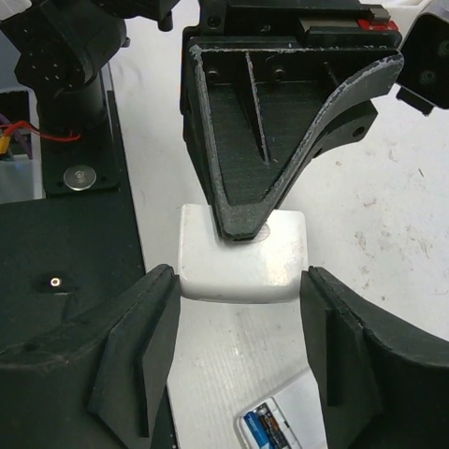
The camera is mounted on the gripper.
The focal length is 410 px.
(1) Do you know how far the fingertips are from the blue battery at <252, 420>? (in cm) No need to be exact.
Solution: 22
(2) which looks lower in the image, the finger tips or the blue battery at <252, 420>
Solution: the blue battery at <252, 420>
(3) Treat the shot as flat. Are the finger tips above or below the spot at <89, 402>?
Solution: above
